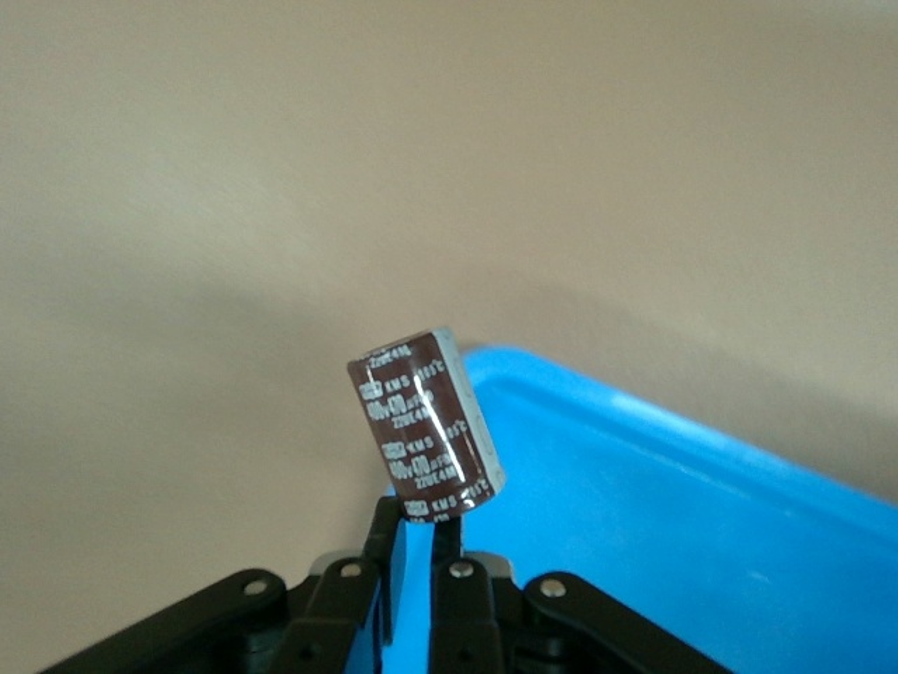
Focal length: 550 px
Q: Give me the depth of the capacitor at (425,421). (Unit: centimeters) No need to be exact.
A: 13 cm
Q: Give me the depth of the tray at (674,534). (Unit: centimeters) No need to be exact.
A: 29 cm
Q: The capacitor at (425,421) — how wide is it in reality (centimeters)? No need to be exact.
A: 3 cm
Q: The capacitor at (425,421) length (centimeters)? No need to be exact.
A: 4 cm
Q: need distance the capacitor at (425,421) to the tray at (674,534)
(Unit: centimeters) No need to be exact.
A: 21 cm
